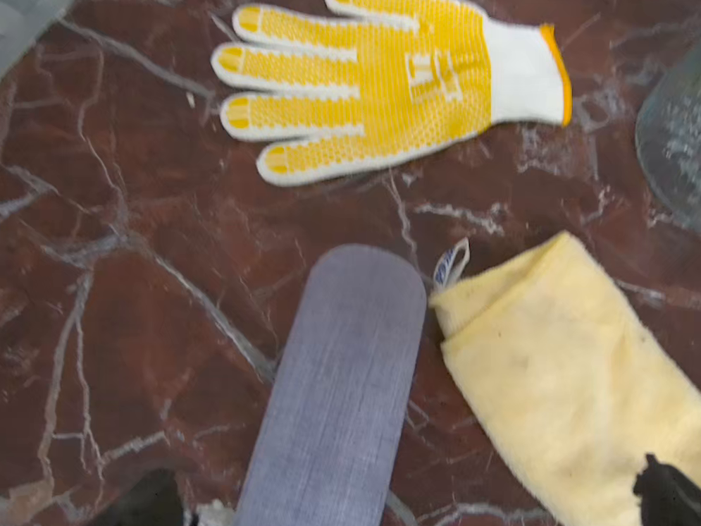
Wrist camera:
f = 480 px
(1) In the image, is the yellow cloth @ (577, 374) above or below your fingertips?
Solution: above
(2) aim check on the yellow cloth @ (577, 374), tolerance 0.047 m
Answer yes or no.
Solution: no
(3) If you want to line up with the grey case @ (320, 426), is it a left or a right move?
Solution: left
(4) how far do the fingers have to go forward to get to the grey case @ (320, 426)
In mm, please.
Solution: 79 mm
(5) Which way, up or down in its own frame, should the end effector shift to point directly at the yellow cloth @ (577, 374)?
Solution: down
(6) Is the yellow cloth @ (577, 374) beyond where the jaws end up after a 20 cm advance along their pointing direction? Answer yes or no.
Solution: no
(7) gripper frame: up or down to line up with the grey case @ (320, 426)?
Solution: down
